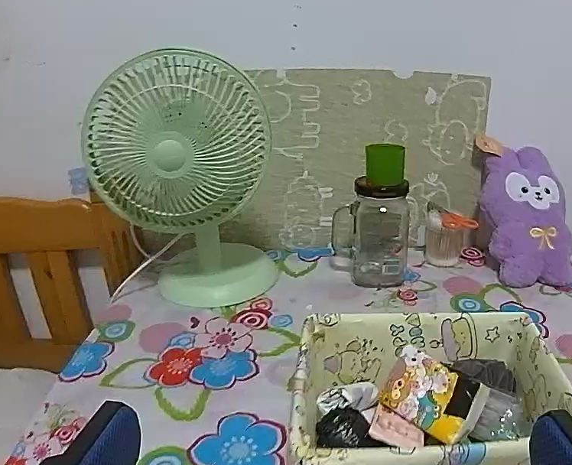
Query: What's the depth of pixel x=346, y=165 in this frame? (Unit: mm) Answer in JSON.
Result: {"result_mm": 720}
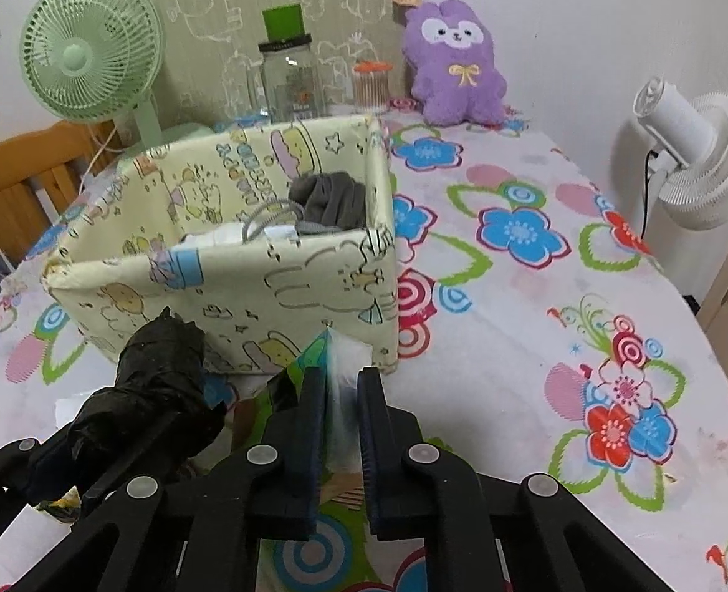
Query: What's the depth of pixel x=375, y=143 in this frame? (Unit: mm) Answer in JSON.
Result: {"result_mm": 215}
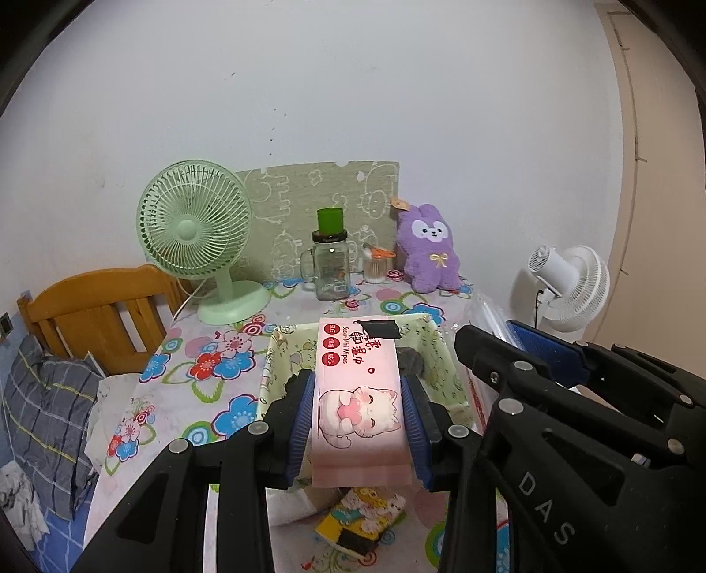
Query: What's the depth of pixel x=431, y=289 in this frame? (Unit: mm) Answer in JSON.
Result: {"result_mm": 588}
